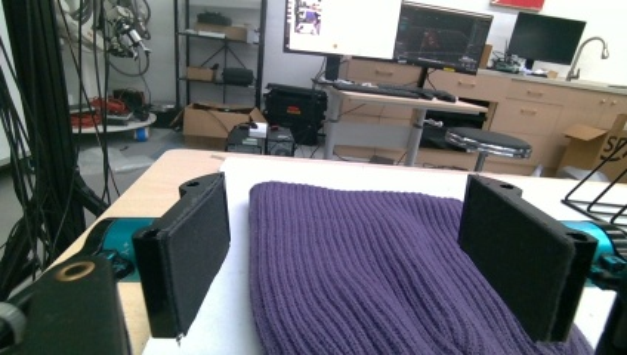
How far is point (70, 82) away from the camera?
2396 mm

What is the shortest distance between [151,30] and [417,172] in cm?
316.2

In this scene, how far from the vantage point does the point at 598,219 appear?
38.6 cm

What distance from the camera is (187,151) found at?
49.9 centimetres

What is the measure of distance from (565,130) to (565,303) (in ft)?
11.708

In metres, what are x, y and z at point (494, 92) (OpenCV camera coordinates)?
(1.507, -0.707, 2.660)

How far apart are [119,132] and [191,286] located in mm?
3013

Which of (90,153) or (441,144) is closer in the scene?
(90,153)

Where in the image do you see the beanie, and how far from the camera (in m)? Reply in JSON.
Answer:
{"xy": [368, 274], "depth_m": 0.208}

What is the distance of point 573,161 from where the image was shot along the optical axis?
8.823ft

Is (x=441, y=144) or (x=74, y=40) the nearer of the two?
(x=74, y=40)

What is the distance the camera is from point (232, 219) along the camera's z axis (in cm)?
29.2

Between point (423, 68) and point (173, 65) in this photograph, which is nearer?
point (423, 68)

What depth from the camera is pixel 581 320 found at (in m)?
0.215

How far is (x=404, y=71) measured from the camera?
2.612 meters

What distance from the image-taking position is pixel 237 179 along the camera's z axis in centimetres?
37.6

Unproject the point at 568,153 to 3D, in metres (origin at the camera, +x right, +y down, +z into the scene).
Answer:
(2.188, -0.207, 2.734)

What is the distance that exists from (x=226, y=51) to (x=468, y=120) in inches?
91.73
